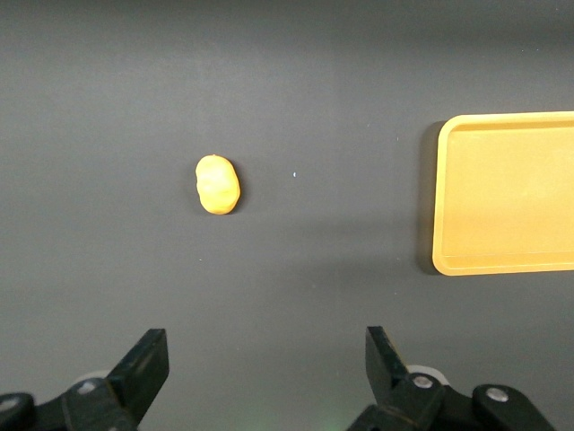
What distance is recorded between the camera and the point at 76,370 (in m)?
0.64

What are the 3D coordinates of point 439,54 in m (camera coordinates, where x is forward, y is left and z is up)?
(0.539, -0.235, 0.258)

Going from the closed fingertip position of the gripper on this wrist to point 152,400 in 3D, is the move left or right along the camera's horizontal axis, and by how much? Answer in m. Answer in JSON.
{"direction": "left", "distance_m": 0.042}

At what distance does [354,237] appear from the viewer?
0.60 metres

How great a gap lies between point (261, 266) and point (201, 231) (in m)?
0.12

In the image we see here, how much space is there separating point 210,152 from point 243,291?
24.5cm

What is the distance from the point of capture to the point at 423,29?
53.2 centimetres

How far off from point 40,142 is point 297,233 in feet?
1.44

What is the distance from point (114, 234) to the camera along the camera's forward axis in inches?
23.11

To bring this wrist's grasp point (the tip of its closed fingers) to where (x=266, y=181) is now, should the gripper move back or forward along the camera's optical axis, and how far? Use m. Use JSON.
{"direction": "forward", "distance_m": 0.412}

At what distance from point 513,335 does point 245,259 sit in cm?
51.6

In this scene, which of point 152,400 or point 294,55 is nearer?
point 152,400

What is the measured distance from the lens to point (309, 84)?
0.55 metres

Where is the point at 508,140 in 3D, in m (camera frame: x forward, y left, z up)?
(0.563, -0.358, 0.129)

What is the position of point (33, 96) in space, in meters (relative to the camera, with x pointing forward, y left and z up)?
(0.539, 0.401, 0.192)

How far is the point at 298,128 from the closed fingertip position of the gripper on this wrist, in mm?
447

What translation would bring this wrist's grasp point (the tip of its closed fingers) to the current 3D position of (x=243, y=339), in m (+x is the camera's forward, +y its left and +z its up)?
(0.467, 0.074, -0.157)

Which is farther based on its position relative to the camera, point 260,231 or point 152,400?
point 260,231

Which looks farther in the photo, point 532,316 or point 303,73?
point 532,316

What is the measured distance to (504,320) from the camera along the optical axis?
635mm

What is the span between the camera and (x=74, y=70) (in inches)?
20.97

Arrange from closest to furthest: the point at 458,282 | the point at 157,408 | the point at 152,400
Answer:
the point at 152,400, the point at 458,282, the point at 157,408

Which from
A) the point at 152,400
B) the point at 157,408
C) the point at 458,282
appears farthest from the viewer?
the point at 157,408

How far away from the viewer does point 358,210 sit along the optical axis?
58.7cm

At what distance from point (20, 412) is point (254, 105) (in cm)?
51.3

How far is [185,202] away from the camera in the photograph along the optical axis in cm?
58.0

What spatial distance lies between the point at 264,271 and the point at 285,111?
27.0 cm
